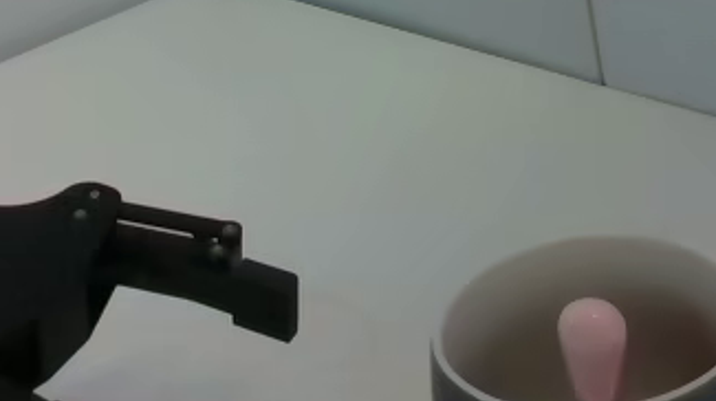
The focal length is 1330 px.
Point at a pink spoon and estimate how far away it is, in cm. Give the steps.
Location: (589, 324)
Endpoints: (565, 353), (624, 353)
Size in pixels = 624 − 565 = 59 px
Real size ≈ 1.5 cm
Distance = focal length × real size ÷ size in pixels = 1330 × 1.5 ÷ 59 = 33.8 cm
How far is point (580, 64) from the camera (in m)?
0.661
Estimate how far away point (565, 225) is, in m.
0.545
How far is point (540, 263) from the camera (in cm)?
36.4
